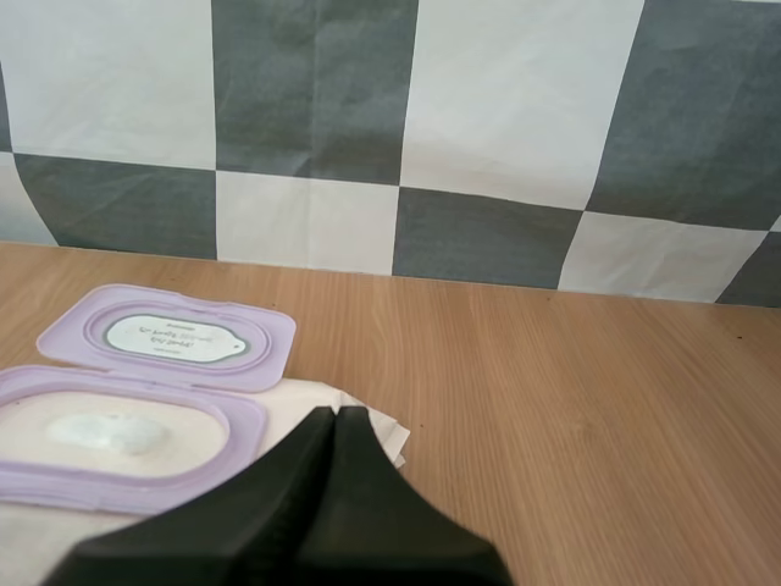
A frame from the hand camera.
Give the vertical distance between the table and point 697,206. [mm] 97 mm.
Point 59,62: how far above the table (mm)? 145 mm.
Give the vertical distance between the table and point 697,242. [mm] 65 mm.
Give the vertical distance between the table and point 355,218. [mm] 46 mm.
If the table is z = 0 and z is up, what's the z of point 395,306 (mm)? 0 mm.
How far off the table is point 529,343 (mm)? 0 mm.
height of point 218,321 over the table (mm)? 60 mm.
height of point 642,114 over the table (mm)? 159 mm.
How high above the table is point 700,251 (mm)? 56 mm.
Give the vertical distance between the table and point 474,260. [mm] 19 mm.
